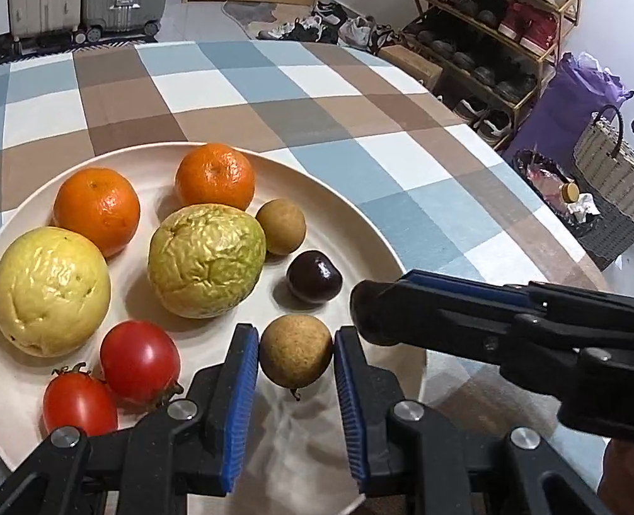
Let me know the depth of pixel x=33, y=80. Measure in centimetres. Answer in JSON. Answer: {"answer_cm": 24.3}
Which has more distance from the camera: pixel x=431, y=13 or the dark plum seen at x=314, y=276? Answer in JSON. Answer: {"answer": "pixel x=431, y=13"}
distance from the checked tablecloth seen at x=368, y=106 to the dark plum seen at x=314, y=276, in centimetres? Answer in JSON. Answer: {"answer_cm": 24.0}
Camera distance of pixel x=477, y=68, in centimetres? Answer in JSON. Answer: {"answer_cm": 133.2}
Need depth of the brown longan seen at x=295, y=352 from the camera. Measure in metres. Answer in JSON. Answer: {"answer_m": 0.118}
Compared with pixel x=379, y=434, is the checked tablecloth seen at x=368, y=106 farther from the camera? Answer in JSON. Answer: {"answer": true}
